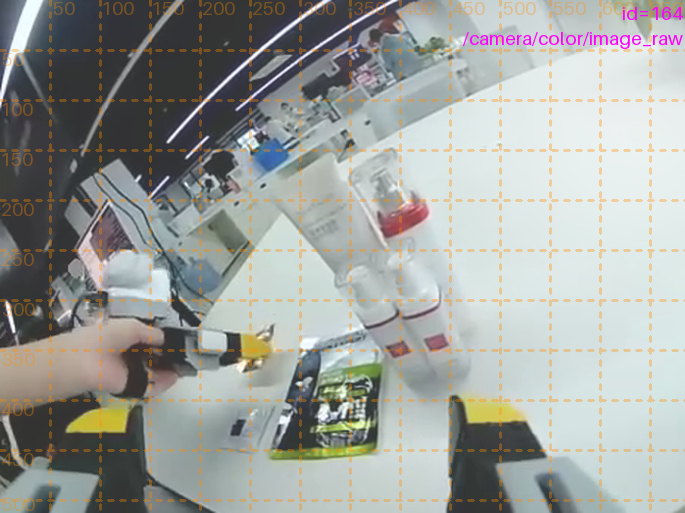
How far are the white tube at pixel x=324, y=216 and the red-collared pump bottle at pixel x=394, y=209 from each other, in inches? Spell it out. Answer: two inches
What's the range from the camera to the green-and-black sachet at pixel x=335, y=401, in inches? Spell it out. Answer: eleven inches
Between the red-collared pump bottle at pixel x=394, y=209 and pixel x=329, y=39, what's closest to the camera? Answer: the red-collared pump bottle at pixel x=394, y=209
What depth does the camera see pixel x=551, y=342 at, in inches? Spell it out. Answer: eight inches
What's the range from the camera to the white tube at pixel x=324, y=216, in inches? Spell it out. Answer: nine inches
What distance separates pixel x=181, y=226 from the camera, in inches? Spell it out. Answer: one hundred thirty-five inches
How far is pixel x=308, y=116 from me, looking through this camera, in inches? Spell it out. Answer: one hundred seventy-nine inches
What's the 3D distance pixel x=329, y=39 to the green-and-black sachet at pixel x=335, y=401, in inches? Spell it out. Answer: two hundred twenty-six inches
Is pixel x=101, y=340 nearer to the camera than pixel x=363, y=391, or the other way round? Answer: pixel x=101, y=340
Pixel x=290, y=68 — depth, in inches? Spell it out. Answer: one hundred eighty-five inches
